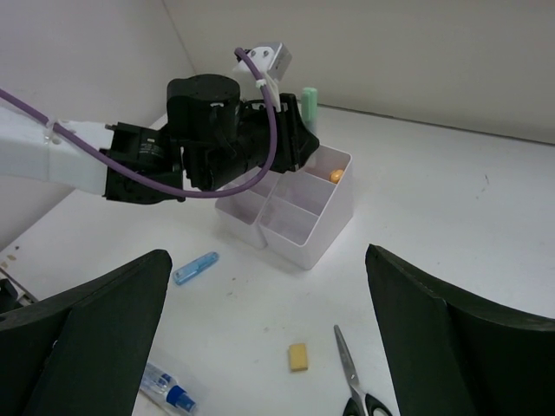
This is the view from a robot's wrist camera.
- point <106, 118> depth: 34.7in
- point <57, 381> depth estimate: 2.9in
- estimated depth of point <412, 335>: 3.8in
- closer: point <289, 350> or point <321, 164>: point <289, 350>
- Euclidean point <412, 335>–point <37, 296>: 29.1in
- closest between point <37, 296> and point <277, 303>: point <277, 303>
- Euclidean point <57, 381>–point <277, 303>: 18.4in
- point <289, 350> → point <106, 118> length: 29.7in
